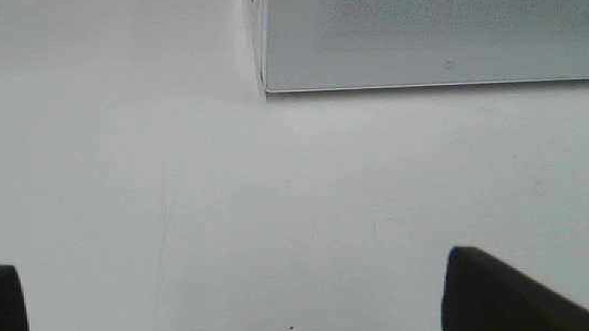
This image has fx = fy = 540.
the microwave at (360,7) in-plane end effector correction (inches; use signs: + is right and down) = [4, -1]
end effector to the microwave axial (inches) = 15
